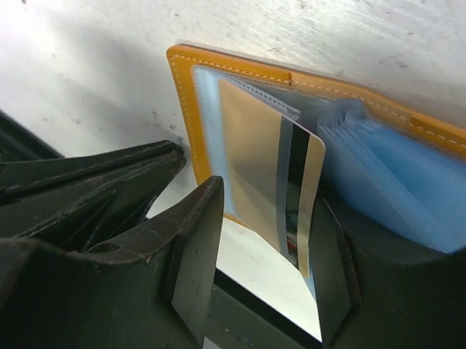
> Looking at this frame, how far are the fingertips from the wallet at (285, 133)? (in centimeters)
3.7
